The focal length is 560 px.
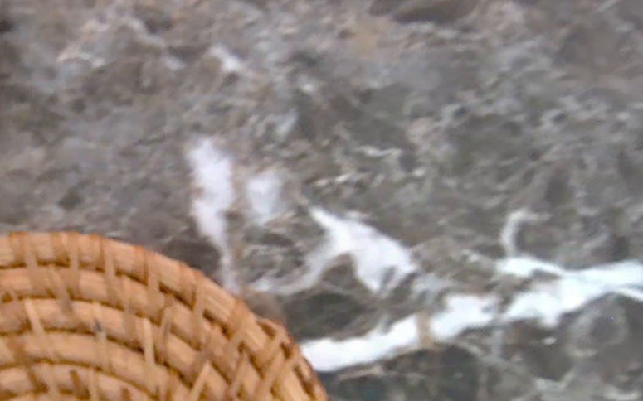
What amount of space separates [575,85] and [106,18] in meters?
0.08

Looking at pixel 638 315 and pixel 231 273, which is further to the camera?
pixel 638 315

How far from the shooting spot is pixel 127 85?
0.09 metres

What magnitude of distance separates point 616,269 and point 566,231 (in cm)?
1.2

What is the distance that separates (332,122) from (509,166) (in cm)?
3.3

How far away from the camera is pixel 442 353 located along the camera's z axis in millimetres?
108

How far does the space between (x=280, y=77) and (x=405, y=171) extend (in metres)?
0.03

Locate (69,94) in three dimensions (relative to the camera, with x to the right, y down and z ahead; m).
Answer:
(-0.042, -0.017, 0.090)

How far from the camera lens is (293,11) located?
10.2cm

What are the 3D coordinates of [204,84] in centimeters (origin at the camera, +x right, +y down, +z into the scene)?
(-2.1, -1.8, 9.7)

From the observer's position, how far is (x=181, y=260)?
9.4 cm

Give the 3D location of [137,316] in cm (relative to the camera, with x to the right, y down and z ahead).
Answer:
(-3.0, 1.8, 8.7)

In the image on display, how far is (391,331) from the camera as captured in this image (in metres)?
0.10

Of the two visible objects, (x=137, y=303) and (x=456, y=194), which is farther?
(x=456, y=194)

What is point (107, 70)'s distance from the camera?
92 millimetres

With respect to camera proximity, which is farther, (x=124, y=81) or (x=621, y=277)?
(x=621, y=277)

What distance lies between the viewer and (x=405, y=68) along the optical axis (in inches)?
4.22

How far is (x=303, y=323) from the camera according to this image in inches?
3.95

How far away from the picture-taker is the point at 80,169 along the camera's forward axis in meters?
0.09

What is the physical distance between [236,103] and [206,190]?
15 mm
